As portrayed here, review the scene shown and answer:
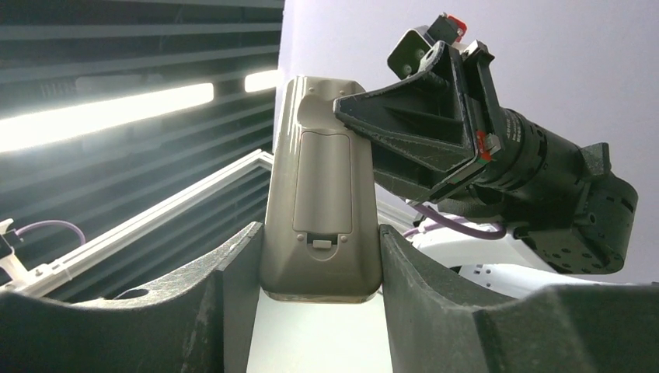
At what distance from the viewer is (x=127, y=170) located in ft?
8.340

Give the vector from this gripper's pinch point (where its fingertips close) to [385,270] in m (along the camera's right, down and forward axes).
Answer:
(0.023, 0.011, -0.031)

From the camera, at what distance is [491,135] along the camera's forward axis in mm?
188

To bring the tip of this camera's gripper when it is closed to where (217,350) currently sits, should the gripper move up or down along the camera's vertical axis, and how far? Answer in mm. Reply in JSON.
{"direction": "down", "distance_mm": 22}

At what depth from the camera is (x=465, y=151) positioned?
182mm

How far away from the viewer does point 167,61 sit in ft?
7.556

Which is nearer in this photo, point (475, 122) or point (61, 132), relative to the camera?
point (475, 122)

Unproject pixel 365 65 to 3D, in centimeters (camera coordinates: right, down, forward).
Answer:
(6.2, -24.7, 69.8)

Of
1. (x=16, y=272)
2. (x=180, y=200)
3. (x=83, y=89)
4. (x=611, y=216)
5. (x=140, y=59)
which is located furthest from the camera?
(x=140, y=59)

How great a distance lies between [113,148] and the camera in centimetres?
235.6

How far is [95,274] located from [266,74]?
7.412 feet

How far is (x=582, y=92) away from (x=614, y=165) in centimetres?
13.3

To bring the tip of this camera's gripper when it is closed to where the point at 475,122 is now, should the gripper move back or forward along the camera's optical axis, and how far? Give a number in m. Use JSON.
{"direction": "forward", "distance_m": 0.046}

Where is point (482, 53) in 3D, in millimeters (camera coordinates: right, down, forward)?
(98, -87, 222)

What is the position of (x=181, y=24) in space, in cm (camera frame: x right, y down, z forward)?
(-105.3, -109.5, 228.3)

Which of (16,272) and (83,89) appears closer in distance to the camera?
(16,272)

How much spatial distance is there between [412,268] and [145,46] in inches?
101.76

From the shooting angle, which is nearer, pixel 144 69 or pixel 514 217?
pixel 514 217

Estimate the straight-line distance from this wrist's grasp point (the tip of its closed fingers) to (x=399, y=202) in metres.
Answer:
0.673

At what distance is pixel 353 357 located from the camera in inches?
103.14

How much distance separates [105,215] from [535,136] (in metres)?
3.010

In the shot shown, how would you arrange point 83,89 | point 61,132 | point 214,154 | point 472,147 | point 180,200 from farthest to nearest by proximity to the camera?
point 214,154 → point 83,89 → point 61,132 → point 180,200 → point 472,147

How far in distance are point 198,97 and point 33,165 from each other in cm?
105.0

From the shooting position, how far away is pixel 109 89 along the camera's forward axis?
6.808 ft

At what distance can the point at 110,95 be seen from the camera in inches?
82.86

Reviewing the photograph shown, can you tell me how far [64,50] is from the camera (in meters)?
1.786

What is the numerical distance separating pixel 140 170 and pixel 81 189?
430 millimetres
